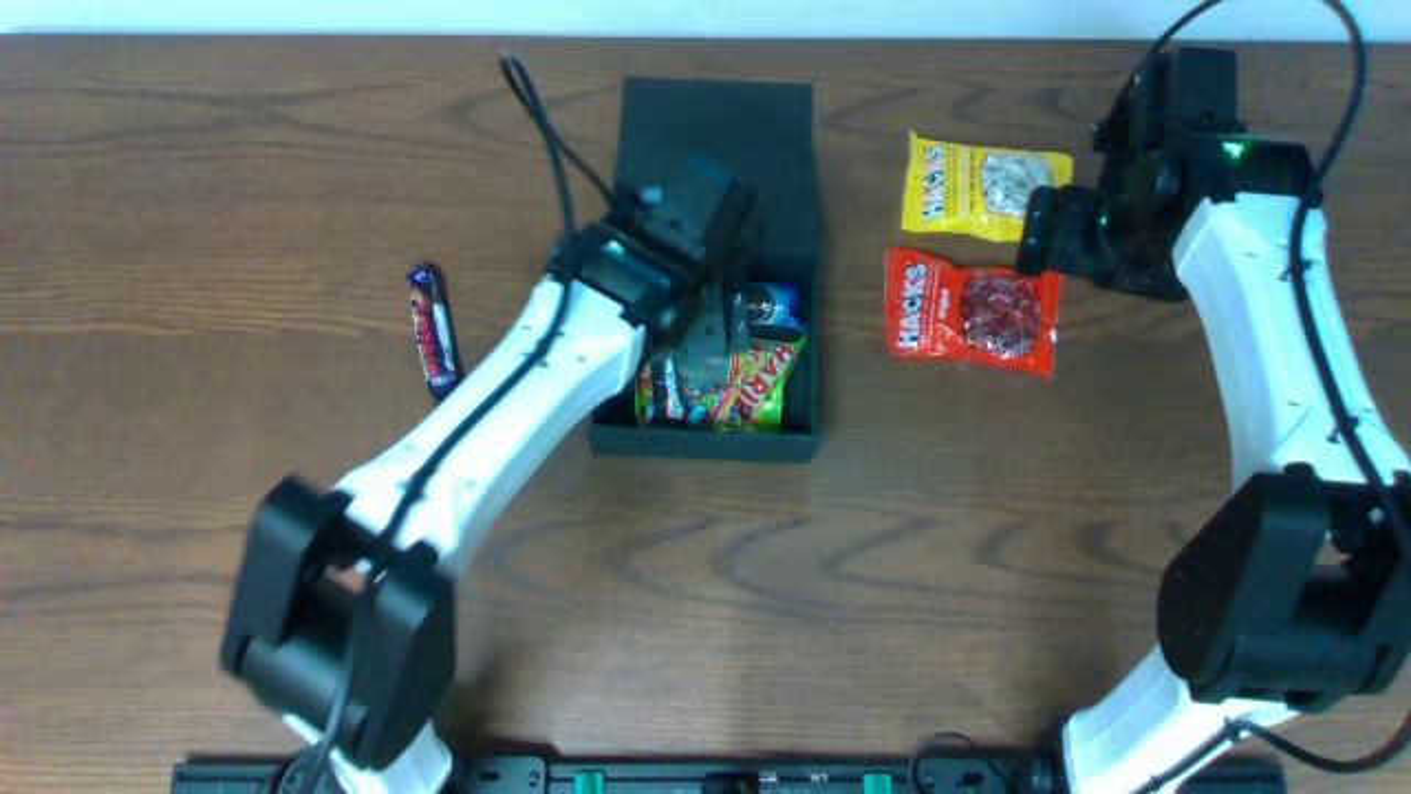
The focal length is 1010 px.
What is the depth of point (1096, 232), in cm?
71.3
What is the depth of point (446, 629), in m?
0.45
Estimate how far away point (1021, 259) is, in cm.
76.7
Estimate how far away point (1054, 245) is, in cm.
74.0
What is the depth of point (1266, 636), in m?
0.46
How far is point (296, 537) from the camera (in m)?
0.43
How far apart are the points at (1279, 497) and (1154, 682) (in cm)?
17.8
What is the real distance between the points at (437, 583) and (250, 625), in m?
0.10
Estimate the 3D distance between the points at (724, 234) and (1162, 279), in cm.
33.6
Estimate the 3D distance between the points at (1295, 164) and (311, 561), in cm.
56.0
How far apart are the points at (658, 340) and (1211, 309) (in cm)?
30.5
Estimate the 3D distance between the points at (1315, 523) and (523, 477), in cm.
36.4
